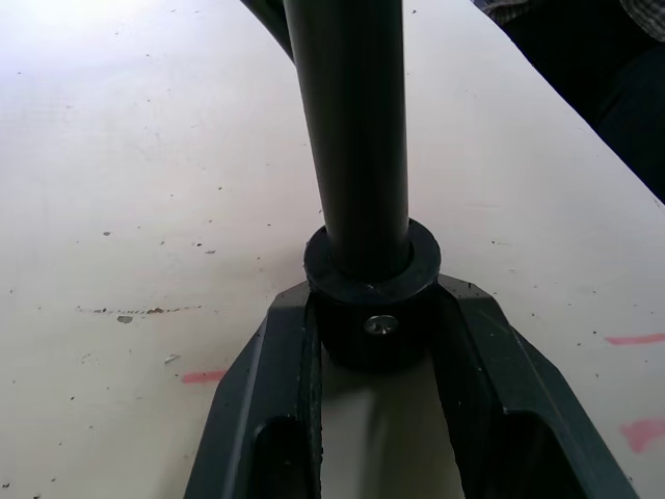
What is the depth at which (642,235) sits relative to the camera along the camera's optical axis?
119 mm

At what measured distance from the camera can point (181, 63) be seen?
220 mm

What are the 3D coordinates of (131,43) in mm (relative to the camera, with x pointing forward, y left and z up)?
(241, 122, 124)

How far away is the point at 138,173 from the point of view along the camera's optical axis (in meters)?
0.16

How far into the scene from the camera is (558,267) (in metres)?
0.11

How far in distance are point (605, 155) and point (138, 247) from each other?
165 mm

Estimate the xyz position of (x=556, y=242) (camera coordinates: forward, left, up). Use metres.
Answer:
(0.119, -0.066, 0.002)

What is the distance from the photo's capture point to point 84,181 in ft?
0.51

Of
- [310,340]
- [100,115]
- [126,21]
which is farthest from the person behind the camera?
[126,21]

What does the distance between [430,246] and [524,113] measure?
0.12 m

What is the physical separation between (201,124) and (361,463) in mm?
150

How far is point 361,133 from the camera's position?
0.06 meters

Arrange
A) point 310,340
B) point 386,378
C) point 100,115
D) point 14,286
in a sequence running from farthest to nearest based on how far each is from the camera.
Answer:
point 100,115, point 14,286, point 386,378, point 310,340

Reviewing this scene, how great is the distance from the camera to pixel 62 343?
4.17 inches

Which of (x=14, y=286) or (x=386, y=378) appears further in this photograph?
(x=14, y=286)

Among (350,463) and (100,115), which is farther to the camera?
(100,115)

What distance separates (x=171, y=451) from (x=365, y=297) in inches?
2.10

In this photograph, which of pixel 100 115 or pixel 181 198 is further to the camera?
pixel 100 115

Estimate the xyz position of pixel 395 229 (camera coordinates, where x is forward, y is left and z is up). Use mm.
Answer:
(76, -11, 4)

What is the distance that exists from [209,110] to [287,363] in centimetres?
15.3

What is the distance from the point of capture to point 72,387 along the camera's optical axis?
0.319ft

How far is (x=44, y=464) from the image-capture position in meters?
0.09

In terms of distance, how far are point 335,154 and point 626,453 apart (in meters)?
0.08
